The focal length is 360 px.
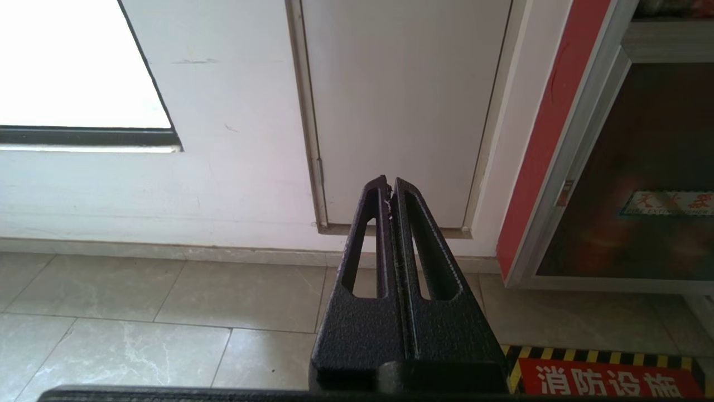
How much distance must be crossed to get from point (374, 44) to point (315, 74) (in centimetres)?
17.8

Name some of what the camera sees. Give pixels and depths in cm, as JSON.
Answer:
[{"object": "hazard-striped floor marking", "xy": [608, 374], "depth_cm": 111.9}]

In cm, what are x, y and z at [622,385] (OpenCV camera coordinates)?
(79.3, 53.9, 108.9)

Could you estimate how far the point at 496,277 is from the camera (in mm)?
1387

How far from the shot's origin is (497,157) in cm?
108.3

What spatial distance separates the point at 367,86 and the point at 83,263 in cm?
143.3

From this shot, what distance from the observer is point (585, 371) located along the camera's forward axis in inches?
44.41

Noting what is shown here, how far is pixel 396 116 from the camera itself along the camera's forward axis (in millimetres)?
1060

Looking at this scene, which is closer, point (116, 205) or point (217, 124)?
point (217, 124)

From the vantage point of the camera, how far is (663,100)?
0.750 metres

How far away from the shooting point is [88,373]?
1.201 meters

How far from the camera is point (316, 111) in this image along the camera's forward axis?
3.514 ft

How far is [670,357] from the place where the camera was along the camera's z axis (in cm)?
115.1

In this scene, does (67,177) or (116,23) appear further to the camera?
(67,177)

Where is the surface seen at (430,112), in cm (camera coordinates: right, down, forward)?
(20.6, -26.7, 104.1)

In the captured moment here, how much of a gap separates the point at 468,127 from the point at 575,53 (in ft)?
1.087

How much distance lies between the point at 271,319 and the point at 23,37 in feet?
3.735

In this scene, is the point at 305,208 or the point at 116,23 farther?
the point at 305,208
